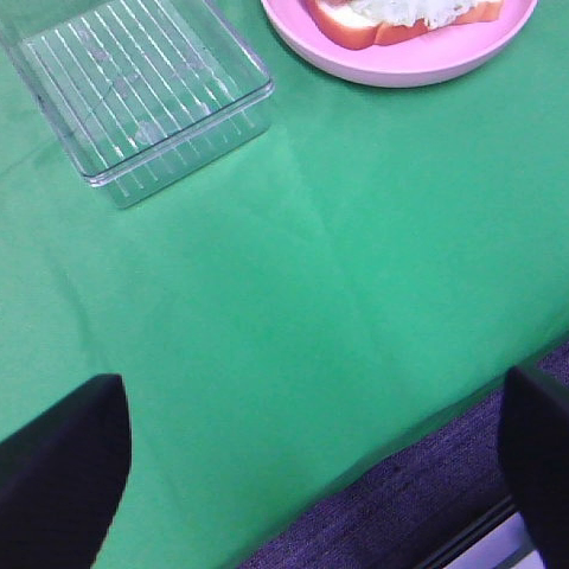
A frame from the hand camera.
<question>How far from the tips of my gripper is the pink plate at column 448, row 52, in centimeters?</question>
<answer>37.5 cm</answer>
